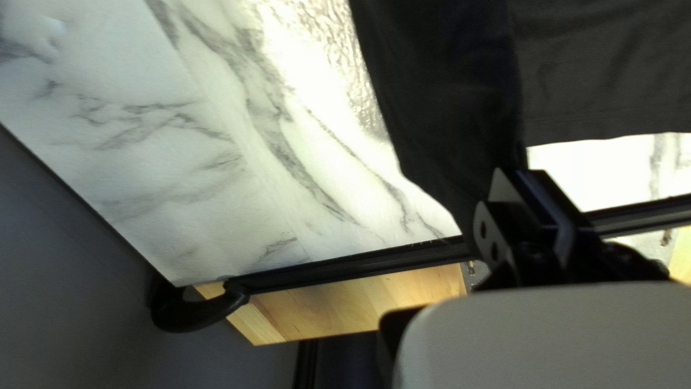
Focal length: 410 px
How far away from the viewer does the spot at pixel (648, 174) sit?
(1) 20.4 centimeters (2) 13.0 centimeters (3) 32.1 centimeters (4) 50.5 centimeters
(3)
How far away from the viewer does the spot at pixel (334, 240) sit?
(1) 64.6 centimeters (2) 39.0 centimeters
(2)
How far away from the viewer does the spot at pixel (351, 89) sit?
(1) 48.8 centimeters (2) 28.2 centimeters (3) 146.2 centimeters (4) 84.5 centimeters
(2)
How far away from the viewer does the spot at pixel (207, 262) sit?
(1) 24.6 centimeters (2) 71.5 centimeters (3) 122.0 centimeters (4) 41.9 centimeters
(4)
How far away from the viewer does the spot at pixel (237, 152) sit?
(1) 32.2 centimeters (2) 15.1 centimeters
(1)
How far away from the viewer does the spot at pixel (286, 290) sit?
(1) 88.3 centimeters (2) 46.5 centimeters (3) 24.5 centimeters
(2)
